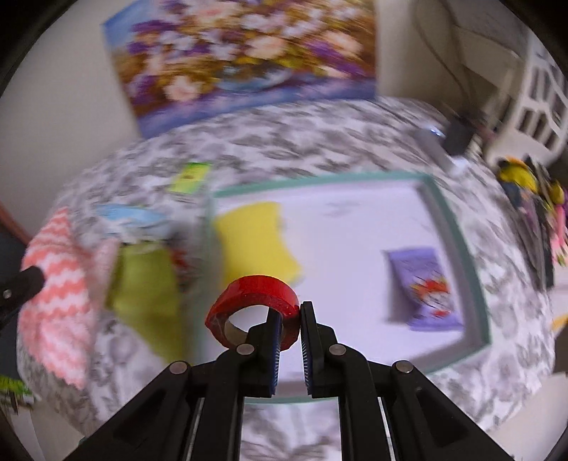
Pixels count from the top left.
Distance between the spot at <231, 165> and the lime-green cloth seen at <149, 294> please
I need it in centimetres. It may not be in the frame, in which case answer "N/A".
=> 23.0 centimeters
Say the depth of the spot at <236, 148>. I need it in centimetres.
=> 34.1 centimeters
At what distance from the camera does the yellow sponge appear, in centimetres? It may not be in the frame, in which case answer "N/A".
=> 21.6 centimeters
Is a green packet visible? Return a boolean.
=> True
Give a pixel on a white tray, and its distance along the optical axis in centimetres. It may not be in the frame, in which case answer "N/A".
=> <461, 248>, 19.8 centimeters
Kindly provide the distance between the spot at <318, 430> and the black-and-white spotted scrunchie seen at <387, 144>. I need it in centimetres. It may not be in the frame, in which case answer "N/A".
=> N/A
